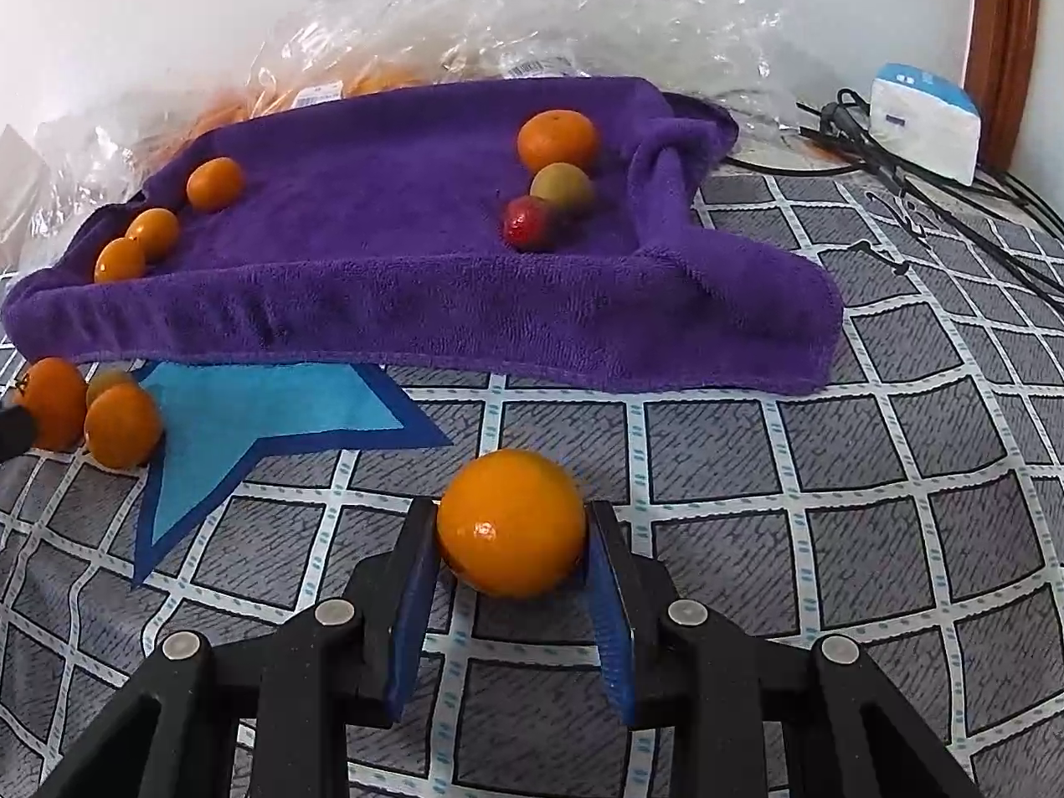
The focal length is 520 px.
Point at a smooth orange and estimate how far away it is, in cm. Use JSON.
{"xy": [511, 530], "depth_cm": 10.1}
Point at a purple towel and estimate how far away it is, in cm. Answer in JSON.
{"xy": [424, 273], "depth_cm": 15.0}
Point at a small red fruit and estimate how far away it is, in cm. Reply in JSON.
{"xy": [526, 231], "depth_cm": 19.3}
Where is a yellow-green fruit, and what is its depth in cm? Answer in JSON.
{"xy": [558, 182], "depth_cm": 20.4}
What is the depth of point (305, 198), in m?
0.268
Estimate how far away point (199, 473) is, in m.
0.152
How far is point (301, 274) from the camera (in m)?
0.157
